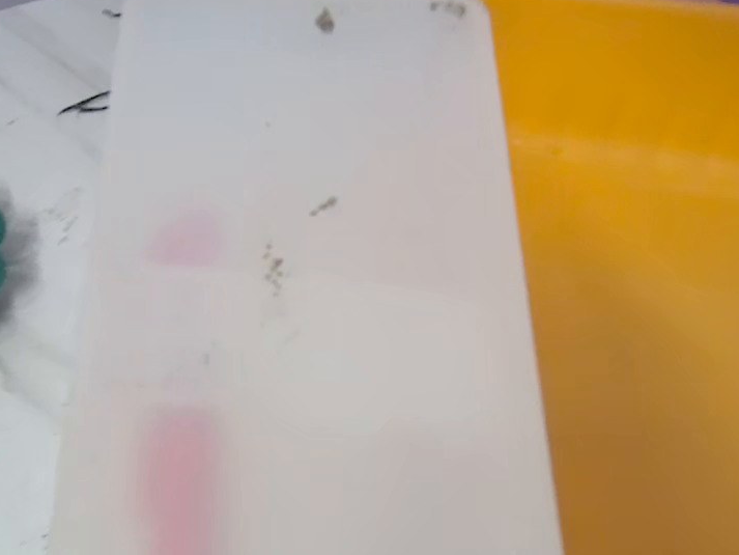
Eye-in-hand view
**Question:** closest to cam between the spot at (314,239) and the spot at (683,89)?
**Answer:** The spot at (314,239)

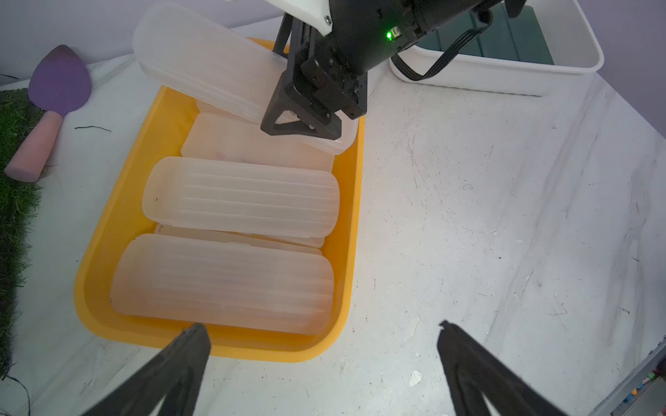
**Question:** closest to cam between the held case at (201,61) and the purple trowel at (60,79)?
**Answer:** The held case

